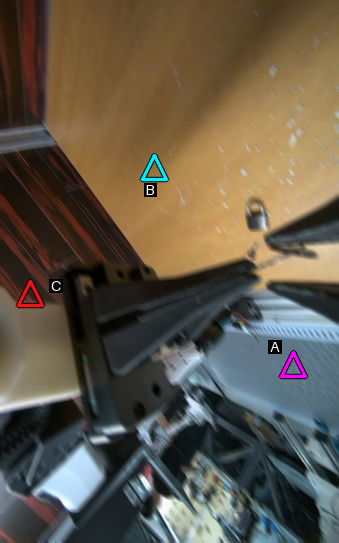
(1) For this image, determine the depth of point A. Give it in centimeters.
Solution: around 48.1 cm
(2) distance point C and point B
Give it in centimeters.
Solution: around 50.5 cm
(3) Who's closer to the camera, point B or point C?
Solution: point B
